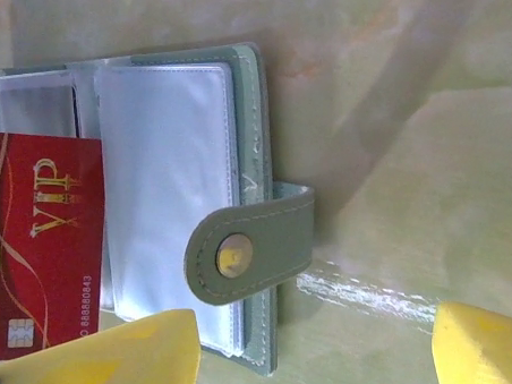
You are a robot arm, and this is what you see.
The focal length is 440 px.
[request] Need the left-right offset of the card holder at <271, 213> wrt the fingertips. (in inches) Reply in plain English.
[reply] I'd say 0.4 inches to the left.
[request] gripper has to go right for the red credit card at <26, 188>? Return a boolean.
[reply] False
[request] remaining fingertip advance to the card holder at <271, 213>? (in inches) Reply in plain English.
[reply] That'd be 0.9 inches.
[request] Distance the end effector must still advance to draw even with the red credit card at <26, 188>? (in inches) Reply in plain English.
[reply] Roughly 2.8 inches.
